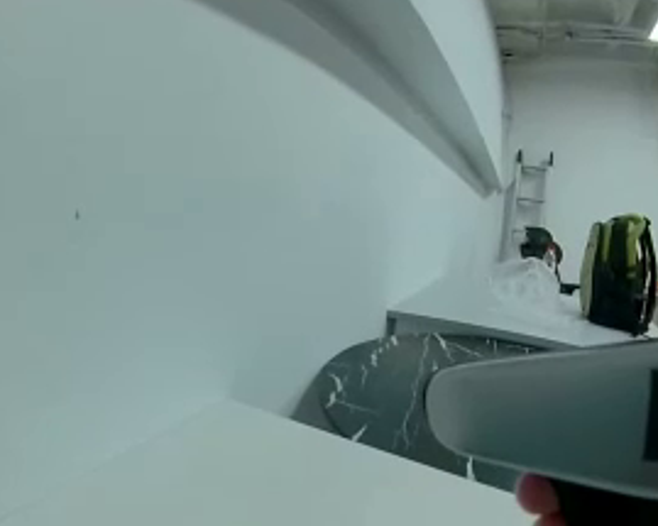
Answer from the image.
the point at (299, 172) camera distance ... 0.681 metres
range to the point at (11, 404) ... 0.239 metres
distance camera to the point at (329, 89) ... 0.765 metres
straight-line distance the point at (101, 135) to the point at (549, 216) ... 4.724 metres
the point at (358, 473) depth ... 0.377 metres
